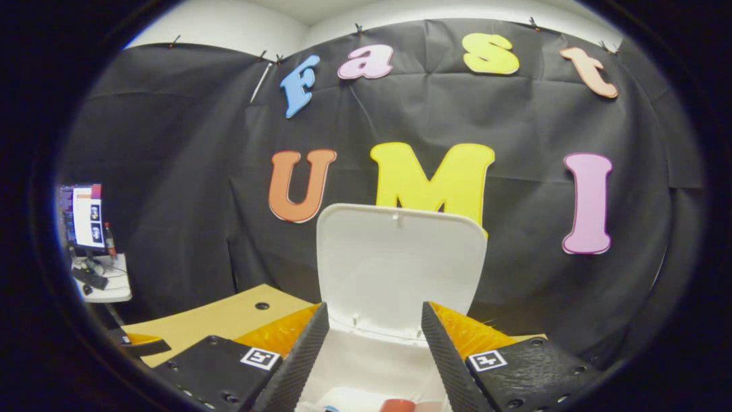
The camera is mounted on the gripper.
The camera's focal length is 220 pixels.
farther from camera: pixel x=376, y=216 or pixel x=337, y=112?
pixel x=337, y=112
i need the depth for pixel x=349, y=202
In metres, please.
0.670
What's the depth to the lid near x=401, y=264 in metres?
0.228
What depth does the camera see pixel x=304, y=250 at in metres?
0.747
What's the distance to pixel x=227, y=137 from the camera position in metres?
0.907
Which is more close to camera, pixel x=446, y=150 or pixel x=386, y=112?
pixel x=446, y=150
